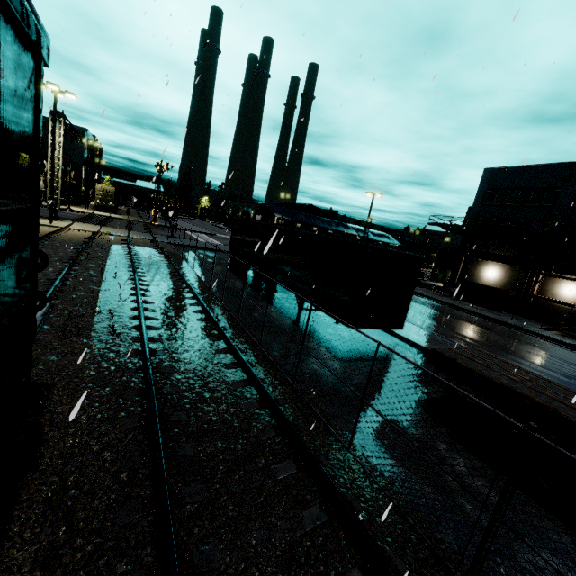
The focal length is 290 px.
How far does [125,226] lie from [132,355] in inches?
1292

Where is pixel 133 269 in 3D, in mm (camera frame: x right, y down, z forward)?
(-7352, -879, 13719)

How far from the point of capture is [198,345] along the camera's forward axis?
771cm

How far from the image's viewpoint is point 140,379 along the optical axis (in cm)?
572

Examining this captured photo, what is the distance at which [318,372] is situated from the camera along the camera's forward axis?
8.28 meters

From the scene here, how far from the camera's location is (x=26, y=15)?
8.07ft

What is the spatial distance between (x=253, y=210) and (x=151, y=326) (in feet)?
226

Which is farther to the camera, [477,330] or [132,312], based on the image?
[477,330]

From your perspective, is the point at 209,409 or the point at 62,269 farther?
the point at 62,269

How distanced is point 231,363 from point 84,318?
453 centimetres

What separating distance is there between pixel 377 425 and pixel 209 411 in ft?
12.2

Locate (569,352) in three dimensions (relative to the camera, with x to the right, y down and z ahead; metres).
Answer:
(16.72, 3.83, 17.12)

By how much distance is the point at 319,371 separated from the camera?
8406 mm

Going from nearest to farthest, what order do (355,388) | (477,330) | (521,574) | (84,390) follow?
(521,574), (84,390), (355,388), (477,330)

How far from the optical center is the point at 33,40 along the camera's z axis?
2670 mm

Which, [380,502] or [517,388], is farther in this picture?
[517,388]

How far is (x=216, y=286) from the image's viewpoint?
14836mm

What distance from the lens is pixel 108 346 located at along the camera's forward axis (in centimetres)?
681

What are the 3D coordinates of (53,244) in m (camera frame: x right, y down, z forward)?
(-12.98, -2.42, 15.95)

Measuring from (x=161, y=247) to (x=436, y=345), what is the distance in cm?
1863

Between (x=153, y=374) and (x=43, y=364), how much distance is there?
80.2 inches

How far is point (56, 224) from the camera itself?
2334cm

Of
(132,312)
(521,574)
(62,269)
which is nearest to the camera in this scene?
(521,574)
